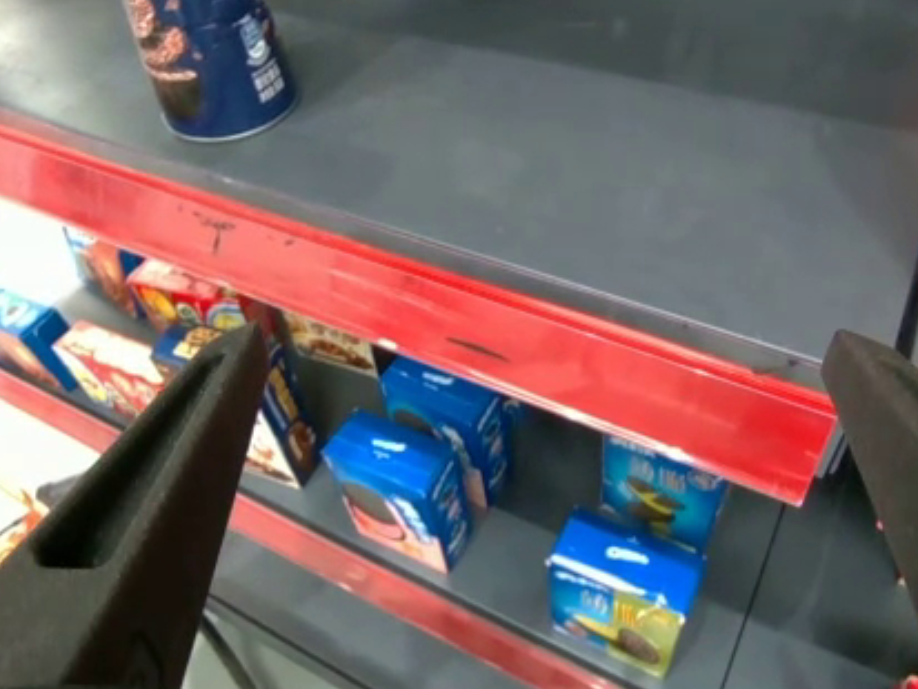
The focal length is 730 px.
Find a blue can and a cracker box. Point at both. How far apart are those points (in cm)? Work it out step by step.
Blue can: at (198, 16), depth ~ 29.8 cm
Cracker box: at (396, 470), depth ~ 56.7 cm
Offset in the image plane ~ 22.7 cm
Depth offset = 56.7 - 29.8 = 26.9 cm
Straight-line distance = sqrt(offset in the image plane**2 + depth offset**2) = sqrt(22.7**2 + 26.9**2) = 35.2 cm
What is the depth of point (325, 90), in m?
0.36
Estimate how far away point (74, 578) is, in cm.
7.3
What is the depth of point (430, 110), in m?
0.34
